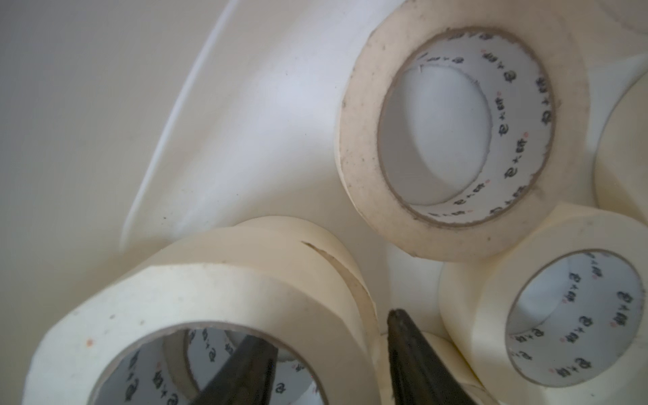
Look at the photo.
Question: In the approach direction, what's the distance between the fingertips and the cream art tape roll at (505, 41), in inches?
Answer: about 2.4 inches

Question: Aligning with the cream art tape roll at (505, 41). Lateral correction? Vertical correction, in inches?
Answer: 3.2 inches to the right, 4.0 inches up

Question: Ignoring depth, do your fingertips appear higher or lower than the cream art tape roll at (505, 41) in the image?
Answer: lower

